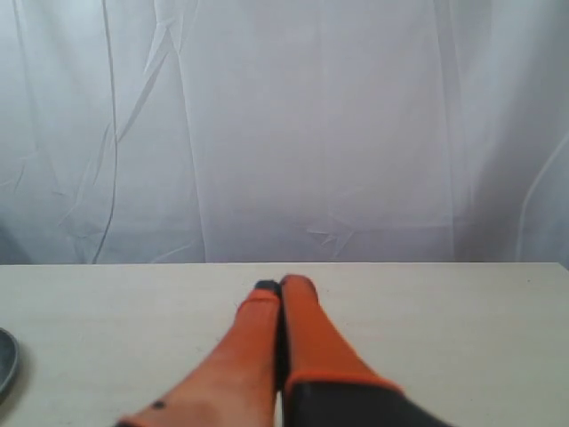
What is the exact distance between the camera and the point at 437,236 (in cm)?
80.7

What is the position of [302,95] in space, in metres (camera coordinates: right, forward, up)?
(0.034, 0.763, 0.172)

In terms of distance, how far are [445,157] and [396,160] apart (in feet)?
0.267

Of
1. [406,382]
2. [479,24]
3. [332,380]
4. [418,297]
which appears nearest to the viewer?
[332,380]

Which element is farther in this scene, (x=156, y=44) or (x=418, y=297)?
(x=156, y=44)

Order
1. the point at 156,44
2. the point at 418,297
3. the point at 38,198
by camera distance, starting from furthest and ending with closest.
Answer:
the point at 38,198 > the point at 156,44 > the point at 418,297

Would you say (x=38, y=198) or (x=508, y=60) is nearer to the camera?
(x=508, y=60)

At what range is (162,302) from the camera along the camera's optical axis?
2.015 feet

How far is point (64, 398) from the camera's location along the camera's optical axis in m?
0.446

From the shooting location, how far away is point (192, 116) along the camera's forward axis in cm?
80.8

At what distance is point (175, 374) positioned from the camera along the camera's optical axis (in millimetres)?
473

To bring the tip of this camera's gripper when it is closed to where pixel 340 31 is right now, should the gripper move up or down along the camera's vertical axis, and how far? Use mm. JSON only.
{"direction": "up", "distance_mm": 299}

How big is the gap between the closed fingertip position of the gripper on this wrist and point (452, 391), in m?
0.382

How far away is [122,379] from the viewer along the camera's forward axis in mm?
469

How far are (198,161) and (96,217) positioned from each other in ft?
0.847

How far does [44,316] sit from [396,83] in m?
0.636

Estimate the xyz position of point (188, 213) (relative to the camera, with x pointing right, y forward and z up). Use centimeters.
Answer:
(-18.8, 87.1, -3.7)

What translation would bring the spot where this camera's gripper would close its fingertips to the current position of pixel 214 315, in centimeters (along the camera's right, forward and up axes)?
(-9.0, 45.7, -12.7)

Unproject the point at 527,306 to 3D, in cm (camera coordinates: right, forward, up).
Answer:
(30.8, 55.8, -14.1)

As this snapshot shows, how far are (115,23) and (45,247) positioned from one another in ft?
1.615

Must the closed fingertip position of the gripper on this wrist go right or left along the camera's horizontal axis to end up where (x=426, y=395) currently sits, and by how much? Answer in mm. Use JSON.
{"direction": "right", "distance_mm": 137}

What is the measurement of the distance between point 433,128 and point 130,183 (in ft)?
1.898

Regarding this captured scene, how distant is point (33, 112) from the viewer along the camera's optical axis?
0.855 m

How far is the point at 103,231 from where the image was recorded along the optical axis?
35.93 inches

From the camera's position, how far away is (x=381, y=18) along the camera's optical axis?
0.707 metres

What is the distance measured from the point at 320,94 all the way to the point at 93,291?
48.0 centimetres

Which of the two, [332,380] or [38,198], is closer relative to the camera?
[332,380]
